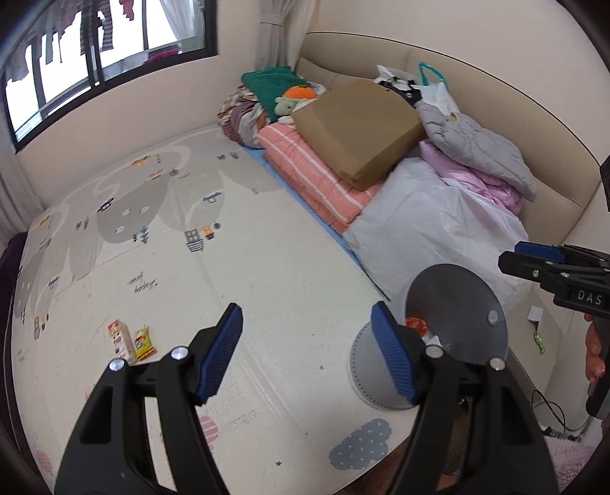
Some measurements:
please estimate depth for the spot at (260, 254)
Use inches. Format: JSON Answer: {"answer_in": 26.8}
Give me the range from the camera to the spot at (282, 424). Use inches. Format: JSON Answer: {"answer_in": 15.8}
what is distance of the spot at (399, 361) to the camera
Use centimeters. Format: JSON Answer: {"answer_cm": 8.0}
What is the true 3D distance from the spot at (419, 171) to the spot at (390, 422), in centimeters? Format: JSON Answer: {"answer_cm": 61.2}
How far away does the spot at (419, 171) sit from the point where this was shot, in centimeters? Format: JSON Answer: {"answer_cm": 50.8}
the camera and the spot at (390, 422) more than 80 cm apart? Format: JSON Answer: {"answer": false}
